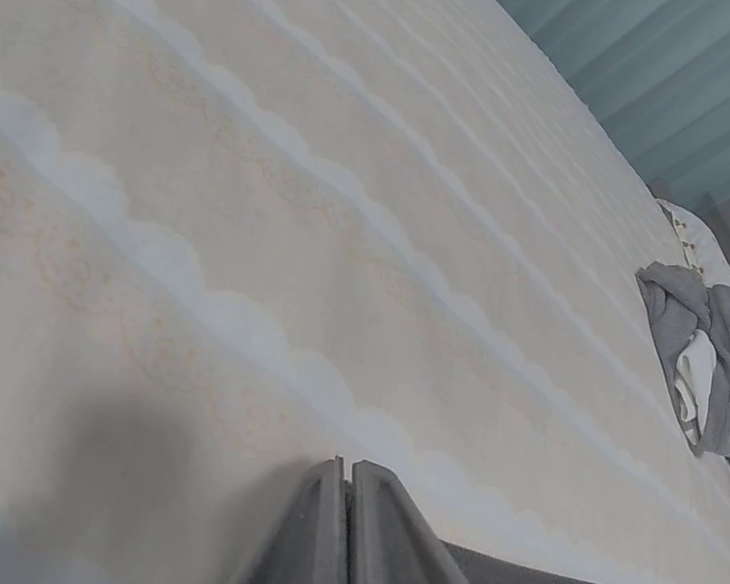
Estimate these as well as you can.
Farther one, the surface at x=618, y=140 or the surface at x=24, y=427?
The surface at x=618, y=140
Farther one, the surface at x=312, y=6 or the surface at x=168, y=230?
The surface at x=312, y=6
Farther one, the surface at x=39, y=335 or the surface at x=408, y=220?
The surface at x=408, y=220
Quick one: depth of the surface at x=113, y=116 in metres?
0.109 m
